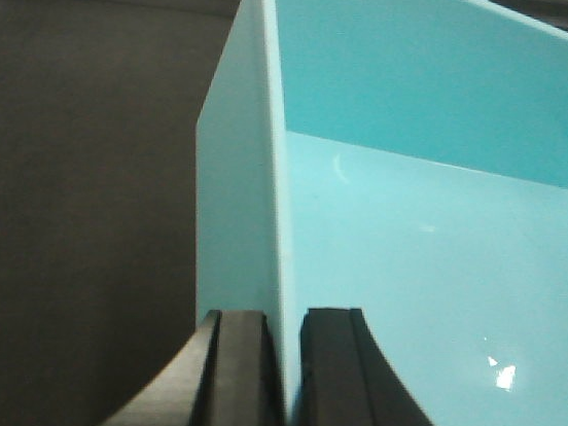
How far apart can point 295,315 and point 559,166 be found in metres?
0.28

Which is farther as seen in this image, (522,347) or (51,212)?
(51,212)

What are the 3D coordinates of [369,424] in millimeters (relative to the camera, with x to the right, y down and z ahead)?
(12, 31, 76)

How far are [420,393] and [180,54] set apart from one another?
76.8 cm

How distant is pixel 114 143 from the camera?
670 mm

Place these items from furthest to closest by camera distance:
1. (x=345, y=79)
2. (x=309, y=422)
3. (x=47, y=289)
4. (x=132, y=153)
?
(x=132, y=153) > (x=47, y=289) > (x=345, y=79) > (x=309, y=422)

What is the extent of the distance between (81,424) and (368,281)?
0.992 ft

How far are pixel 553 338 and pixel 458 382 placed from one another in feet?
0.25

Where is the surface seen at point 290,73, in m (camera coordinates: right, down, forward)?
(0.003, -0.065, 0.235)

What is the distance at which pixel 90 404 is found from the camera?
1.416ft

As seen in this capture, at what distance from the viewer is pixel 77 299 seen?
500 millimetres

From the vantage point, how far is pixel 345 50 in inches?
9.06

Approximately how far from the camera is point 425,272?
260 millimetres

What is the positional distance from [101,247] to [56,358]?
0.436ft

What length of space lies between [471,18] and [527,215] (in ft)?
0.45

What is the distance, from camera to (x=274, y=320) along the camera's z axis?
0.11 meters

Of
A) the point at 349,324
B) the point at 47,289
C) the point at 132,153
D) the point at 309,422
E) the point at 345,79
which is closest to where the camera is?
the point at 309,422

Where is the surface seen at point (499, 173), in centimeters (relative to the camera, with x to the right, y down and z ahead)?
(13.4, -2.5, 32.0)

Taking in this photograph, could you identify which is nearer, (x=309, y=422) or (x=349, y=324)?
(x=309, y=422)

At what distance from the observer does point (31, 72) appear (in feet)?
2.45

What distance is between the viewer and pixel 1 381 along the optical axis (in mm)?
425

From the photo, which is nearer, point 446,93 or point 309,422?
point 309,422

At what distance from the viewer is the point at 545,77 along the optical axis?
0.866ft
